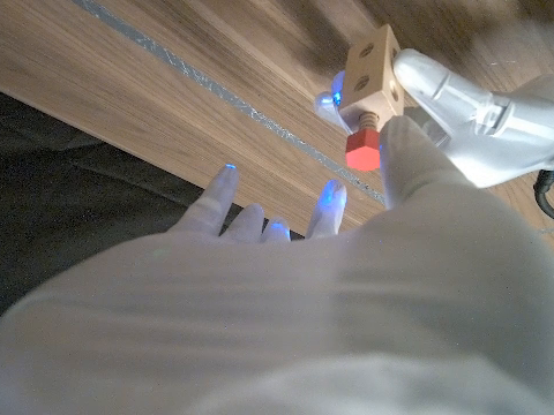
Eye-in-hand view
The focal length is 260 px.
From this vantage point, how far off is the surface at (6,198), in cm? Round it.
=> It's 40 centimeters away.
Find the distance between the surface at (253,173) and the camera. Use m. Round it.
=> Somewhere near 0.50 meters.
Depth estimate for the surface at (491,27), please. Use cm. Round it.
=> Close to 24 centimeters.
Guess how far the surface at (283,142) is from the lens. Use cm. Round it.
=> Approximately 42 centimeters.
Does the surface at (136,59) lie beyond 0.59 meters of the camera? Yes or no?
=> no
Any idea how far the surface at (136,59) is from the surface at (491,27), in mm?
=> Straight line: 398 millimeters.
